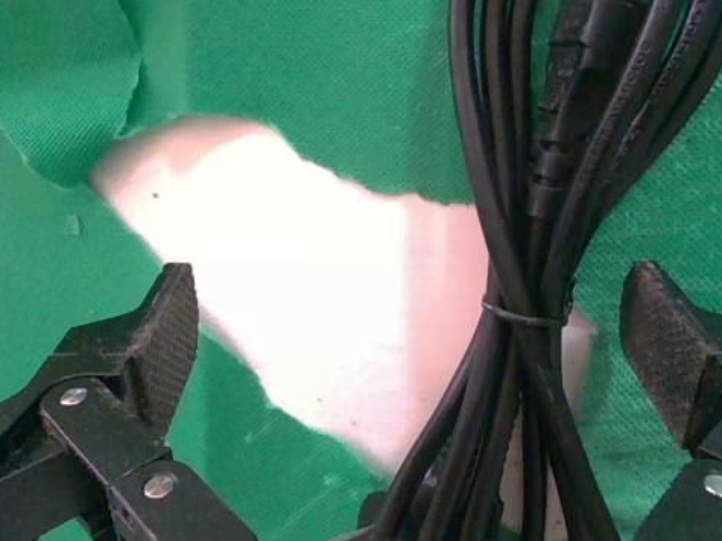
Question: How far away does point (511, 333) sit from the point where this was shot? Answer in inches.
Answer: ~6.2 in.

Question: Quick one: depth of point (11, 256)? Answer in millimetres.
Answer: ~246 mm.

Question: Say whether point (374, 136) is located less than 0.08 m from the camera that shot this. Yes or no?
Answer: No.

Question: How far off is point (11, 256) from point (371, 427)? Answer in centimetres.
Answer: ~14.8 cm.

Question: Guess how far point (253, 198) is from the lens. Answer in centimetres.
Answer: ~20.5 cm.

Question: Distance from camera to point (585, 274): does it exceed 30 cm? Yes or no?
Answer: No.

